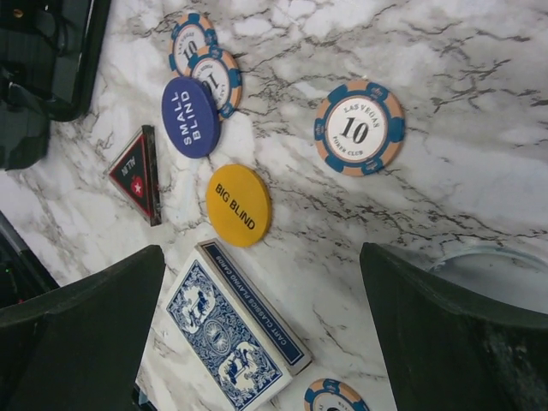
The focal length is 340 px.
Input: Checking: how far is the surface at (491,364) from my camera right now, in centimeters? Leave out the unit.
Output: 6.0
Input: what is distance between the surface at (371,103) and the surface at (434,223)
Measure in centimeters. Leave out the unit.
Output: 5.5
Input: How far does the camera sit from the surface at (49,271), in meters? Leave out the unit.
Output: 0.402
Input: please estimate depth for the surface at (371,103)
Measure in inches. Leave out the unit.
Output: 5.5
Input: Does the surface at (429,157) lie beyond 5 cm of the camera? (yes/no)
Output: yes
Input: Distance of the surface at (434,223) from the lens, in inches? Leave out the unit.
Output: 5.2
